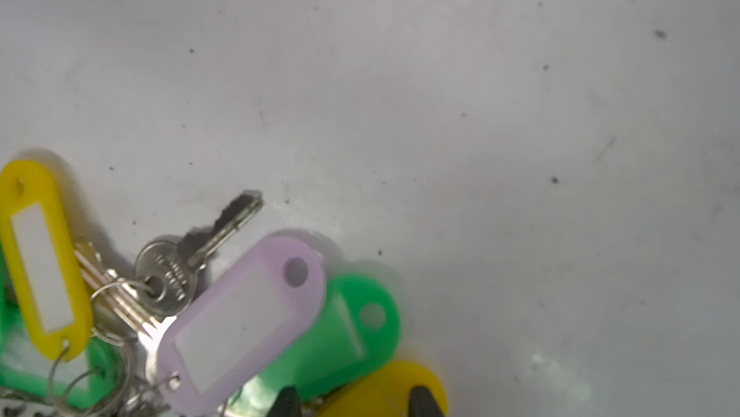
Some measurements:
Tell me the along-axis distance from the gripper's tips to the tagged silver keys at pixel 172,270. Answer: 2.2 cm
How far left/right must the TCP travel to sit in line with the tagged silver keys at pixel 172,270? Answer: 4.4 cm left
